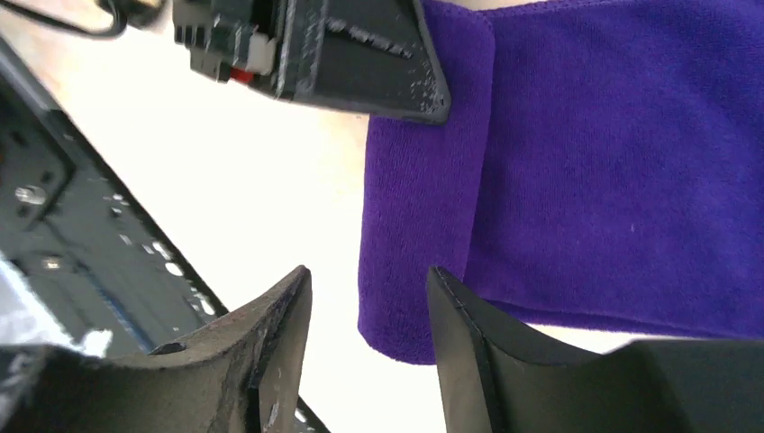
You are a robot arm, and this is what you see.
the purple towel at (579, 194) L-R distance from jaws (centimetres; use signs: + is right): 9.6
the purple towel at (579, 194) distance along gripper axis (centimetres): 4.4
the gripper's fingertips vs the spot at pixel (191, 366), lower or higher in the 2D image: higher
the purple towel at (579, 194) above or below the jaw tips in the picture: above
